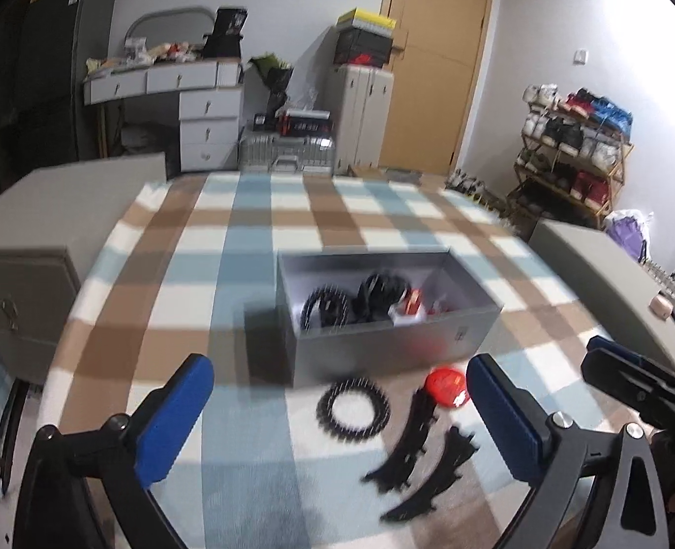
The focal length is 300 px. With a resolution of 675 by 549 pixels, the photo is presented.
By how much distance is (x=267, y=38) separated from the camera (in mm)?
1490

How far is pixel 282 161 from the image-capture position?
1382 mm

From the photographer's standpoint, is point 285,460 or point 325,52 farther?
point 325,52

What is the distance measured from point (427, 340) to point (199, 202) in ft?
1.35

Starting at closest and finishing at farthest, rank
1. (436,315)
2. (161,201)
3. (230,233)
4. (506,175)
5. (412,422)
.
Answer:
(412,422) < (436,315) < (230,233) < (161,201) < (506,175)

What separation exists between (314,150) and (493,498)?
1467 millimetres

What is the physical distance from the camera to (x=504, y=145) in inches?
73.28

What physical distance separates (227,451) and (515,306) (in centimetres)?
36.4

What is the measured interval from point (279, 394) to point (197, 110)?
63.85 inches

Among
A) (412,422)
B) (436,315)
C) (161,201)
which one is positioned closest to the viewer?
(412,422)

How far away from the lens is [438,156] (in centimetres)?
231.3

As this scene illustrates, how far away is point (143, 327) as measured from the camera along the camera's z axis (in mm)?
237

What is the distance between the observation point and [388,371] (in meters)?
0.24

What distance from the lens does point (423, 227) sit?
0.49 meters

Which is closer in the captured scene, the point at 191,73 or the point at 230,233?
the point at 230,233

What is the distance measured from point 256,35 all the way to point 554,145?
6.205 feet

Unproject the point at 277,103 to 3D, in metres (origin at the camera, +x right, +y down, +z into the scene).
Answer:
(-0.380, -1.073, 1.654)

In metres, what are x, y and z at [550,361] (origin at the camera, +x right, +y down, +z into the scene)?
(0.242, 0.100, 0.272)

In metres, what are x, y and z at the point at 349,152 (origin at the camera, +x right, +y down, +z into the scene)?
(0.068, -0.694, 1.625)

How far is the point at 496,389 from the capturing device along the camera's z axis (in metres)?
0.08

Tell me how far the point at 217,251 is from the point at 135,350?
169 mm

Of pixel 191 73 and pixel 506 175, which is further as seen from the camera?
pixel 506 175

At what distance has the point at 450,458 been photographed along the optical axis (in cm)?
17.5
